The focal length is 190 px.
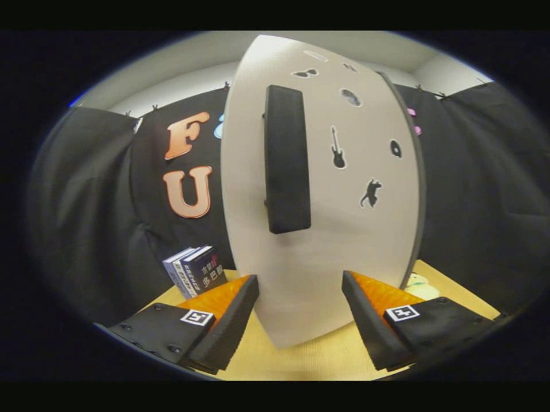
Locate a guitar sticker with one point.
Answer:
(337, 150)

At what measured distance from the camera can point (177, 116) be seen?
93.0 cm

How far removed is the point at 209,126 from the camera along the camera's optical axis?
0.91 m

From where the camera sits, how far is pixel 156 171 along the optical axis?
995 millimetres

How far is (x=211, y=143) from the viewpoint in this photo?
3.009 feet

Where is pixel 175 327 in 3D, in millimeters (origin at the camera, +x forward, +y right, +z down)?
(65, -54, 68)

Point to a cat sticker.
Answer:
(370,193)

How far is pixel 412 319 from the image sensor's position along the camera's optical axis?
0.191 ft

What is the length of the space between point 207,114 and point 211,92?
187mm

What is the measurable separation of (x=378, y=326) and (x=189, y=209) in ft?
3.49

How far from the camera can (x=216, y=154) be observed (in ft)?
3.02

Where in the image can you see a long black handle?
(286,159)

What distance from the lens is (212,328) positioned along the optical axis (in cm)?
7.5

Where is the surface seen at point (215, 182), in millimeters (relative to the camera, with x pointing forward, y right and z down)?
(940, -311, -142)

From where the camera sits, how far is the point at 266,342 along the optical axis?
39.1cm

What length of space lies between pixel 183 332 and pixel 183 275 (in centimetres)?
53.4

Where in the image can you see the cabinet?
[322,274]

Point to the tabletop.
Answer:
(305,360)
